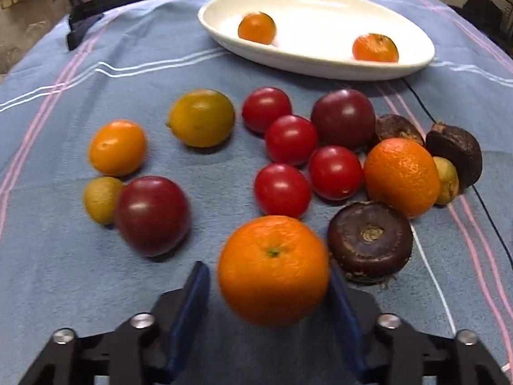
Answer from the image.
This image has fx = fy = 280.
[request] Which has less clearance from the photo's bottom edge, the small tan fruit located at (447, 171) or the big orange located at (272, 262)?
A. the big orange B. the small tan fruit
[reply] A. the big orange
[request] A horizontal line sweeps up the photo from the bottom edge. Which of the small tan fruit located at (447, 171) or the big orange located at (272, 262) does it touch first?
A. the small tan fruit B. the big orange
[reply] B. the big orange
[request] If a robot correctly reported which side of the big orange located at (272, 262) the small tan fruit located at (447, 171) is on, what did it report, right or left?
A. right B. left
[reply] A. right
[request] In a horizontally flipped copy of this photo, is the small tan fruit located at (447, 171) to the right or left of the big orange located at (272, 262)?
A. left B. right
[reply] A. left
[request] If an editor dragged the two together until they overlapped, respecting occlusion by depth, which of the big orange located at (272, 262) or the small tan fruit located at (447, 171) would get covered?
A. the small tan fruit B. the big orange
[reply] A. the small tan fruit
